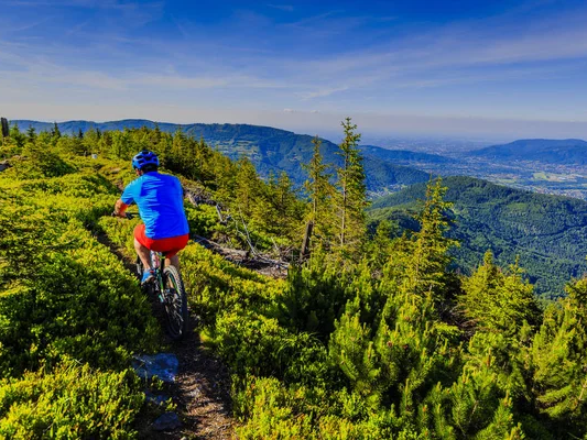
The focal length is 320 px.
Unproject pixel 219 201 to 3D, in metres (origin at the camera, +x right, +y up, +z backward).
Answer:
(-6.92, 1.70, -30.73)

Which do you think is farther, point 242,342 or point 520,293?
point 520,293

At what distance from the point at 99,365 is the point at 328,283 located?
4.47 m

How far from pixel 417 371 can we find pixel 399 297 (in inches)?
80.1

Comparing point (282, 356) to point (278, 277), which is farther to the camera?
point (278, 277)

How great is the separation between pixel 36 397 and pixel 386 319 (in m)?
5.51

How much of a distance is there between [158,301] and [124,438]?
4.21m

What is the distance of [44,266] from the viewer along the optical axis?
7053 millimetres

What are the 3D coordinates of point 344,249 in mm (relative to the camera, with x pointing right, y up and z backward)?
(3347, -1926, -21085)

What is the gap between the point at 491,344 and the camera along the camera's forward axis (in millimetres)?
7891

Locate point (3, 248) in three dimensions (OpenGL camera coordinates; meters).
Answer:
(-4.99, -0.49, -5.78)

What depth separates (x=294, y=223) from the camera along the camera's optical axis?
31660 mm

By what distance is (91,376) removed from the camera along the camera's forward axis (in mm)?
4463

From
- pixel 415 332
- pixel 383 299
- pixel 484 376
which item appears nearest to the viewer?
pixel 484 376

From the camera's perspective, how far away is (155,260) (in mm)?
6672

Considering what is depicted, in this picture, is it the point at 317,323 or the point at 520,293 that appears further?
the point at 520,293

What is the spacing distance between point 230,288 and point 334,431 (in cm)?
512

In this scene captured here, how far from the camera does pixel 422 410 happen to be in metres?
4.37

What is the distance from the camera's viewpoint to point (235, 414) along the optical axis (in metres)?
4.68

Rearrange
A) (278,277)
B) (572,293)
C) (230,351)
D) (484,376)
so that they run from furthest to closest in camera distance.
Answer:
(572,293) > (278,277) > (230,351) > (484,376)

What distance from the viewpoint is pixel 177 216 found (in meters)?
5.95

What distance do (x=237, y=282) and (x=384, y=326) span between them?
489 cm

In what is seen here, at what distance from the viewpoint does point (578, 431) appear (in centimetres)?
545
